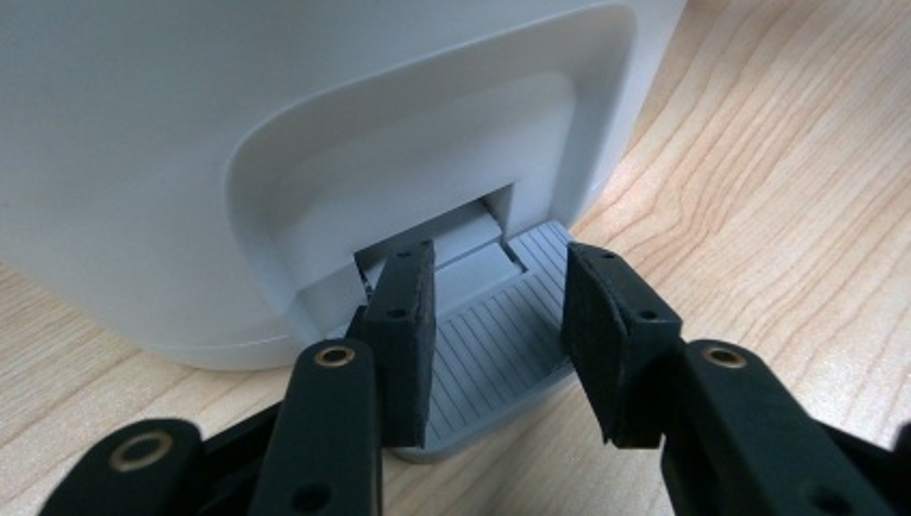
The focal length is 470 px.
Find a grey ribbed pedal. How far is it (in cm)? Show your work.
Position in the image: (501, 360)
Endpoints: (450, 312), (540, 399)
Size in the image = sqrt((540 - 450)^2 + (399 - 312)^2) = 125 px
Actual size: about 2.6 cm
Distance from the camera = focal length * actual size / size in the image = 470 * 2.6 / 125 = 9.8 cm
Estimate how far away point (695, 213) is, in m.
0.15
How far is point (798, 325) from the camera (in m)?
0.12
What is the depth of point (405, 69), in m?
0.06
